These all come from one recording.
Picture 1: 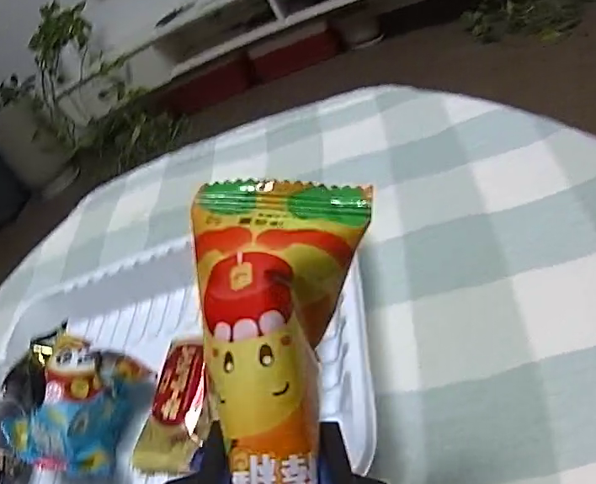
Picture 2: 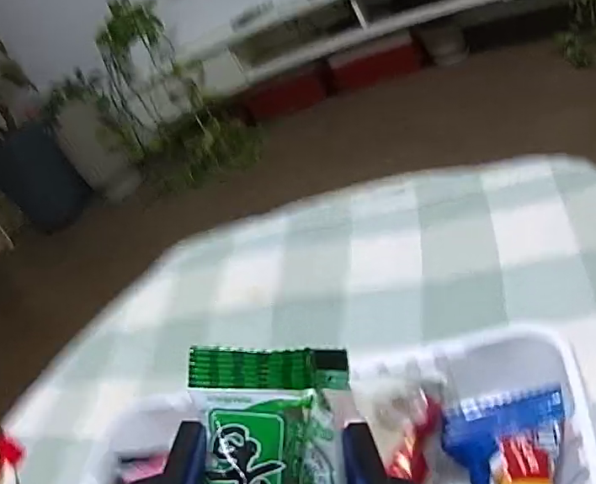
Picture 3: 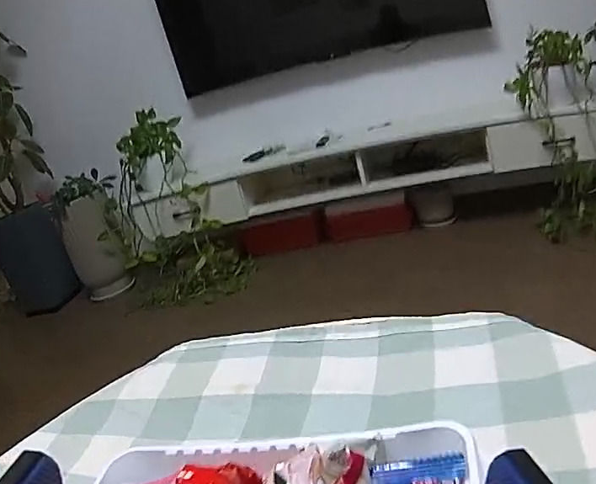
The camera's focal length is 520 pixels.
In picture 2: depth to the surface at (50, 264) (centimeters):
208
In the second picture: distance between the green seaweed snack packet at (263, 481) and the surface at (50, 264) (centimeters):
226
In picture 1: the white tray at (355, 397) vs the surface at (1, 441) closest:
white tray at (355, 397)
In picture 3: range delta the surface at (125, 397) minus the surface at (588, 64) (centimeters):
-117
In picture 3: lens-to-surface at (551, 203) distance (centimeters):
195
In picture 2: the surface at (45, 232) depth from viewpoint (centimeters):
244
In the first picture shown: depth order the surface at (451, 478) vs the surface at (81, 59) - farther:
surface at (81, 59)
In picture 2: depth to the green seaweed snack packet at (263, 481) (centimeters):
10
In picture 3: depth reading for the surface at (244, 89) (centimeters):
221
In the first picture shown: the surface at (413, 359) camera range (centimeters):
23
